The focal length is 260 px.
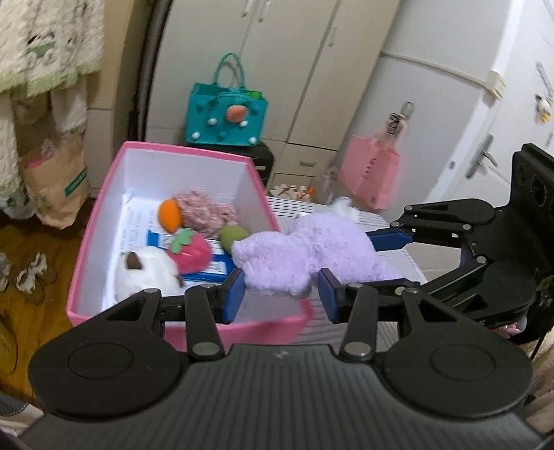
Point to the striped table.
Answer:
(398, 258)

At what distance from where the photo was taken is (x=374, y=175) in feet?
3.593

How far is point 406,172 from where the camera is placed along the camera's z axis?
3.318ft

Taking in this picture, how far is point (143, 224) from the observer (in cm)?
35.9

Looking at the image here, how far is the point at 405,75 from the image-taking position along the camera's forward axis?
1004 mm

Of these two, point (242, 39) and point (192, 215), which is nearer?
point (192, 215)

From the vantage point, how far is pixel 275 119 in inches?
46.58

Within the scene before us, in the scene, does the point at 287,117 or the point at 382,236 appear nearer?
the point at 382,236

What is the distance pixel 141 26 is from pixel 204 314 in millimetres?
1307

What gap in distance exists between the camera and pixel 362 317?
77mm

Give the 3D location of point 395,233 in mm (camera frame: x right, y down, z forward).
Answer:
(92, 16, 191)

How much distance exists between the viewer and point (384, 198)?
3.541 ft

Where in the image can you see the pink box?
(93,222)

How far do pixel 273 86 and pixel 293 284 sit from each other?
3.599 feet

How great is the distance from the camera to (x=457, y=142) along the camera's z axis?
77.8 centimetres

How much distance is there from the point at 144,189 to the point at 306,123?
1029mm

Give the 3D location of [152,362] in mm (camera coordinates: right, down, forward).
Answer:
(-30, 35, 48)

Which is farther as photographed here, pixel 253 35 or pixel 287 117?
pixel 287 117

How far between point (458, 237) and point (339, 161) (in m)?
1.316
